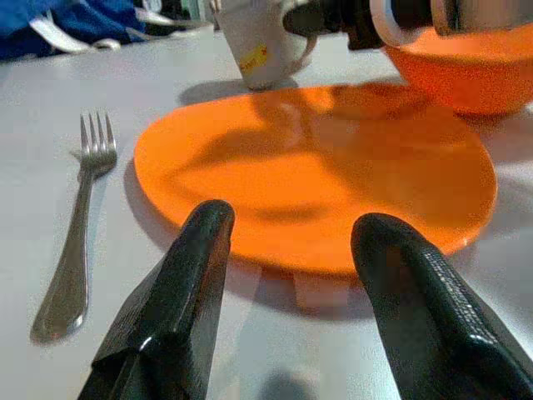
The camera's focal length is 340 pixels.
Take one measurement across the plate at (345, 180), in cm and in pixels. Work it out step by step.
True span ≈ 19.1 cm
Edges: (146, 194), (493, 170)
Span in pixels = √((493 − 146)² + (194 − 170)²) = 348 px
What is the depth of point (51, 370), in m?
0.119
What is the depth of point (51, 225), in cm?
18.6
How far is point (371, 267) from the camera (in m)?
0.095
